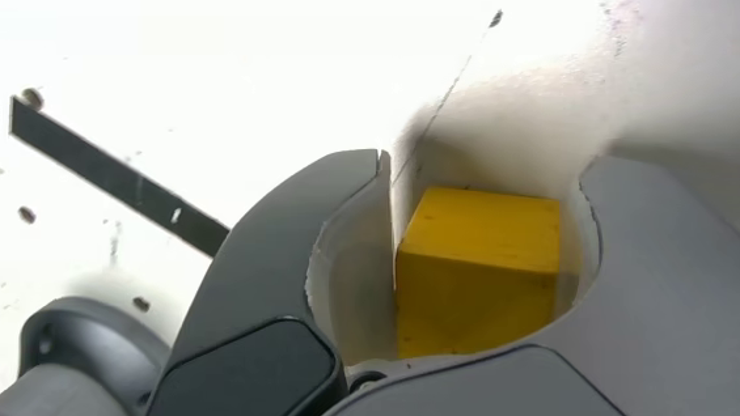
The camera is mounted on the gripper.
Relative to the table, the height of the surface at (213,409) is 11.0 cm.
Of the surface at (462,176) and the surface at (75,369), the surface at (462,176) is lower.
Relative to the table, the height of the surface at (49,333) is 1.5 cm.
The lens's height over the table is 14.7 cm.
